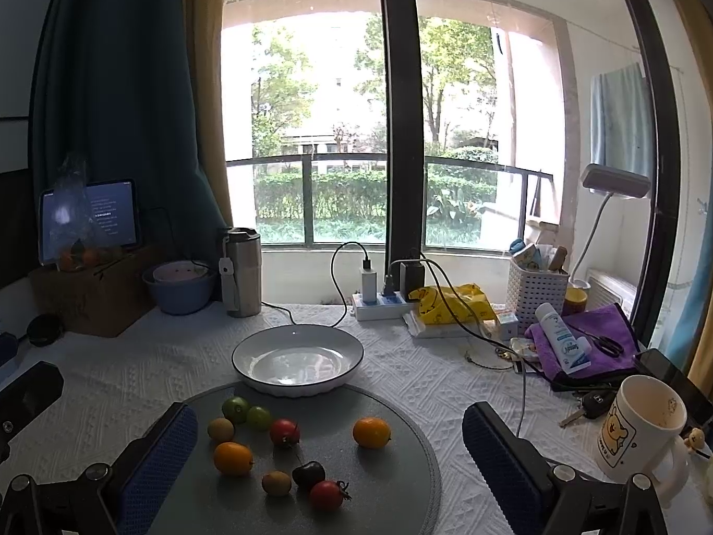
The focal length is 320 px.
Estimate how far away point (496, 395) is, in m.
0.358
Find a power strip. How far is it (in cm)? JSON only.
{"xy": [380, 308], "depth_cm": 58.0}
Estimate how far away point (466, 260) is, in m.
1.957
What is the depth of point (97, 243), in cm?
49.2
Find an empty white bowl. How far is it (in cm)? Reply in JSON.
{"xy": [297, 360], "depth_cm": 45.3}
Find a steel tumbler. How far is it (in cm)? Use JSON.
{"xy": [240, 271], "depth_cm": 56.5}
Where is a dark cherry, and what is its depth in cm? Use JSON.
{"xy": [308, 472], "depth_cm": 24.9}
